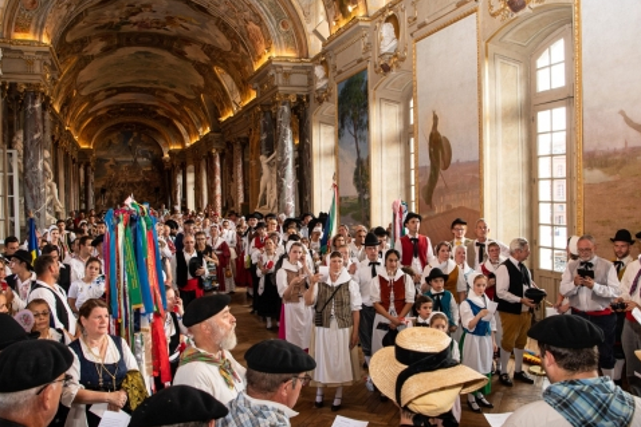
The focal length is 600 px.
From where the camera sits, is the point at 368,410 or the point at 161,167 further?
the point at 161,167

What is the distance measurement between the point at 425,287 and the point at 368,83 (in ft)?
27.7

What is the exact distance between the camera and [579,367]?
260cm

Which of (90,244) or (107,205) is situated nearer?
(90,244)

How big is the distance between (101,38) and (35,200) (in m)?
11.9

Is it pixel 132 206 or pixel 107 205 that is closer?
pixel 132 206

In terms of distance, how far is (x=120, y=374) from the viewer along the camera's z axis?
166 inches

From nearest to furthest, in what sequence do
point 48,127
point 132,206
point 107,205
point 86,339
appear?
point 86,339 → point 132,206 → point 48,127 → point 107,205

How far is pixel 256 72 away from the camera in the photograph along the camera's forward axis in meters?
21.3

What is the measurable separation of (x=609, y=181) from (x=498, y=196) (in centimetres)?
270

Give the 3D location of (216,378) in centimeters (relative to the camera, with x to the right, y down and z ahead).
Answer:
(-60, 95, 343)

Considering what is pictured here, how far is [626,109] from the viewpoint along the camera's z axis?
7.22 metres

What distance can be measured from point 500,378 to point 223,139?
88.0 feet

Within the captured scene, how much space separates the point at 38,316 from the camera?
4.64 m

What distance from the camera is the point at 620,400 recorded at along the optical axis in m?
2.51

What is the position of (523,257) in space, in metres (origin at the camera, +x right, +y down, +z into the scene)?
(2.58, 0.56, 7.50)

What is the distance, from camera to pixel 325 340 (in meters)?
7.01

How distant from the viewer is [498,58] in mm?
10113

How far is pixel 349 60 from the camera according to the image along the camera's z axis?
1590 cm

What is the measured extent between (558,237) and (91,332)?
769 centimetres

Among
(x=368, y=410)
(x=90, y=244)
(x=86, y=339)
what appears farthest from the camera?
(x=90, y=244)

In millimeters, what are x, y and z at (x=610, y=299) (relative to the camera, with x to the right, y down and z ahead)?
(3289, 972, 6677)

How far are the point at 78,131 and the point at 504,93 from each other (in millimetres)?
36886
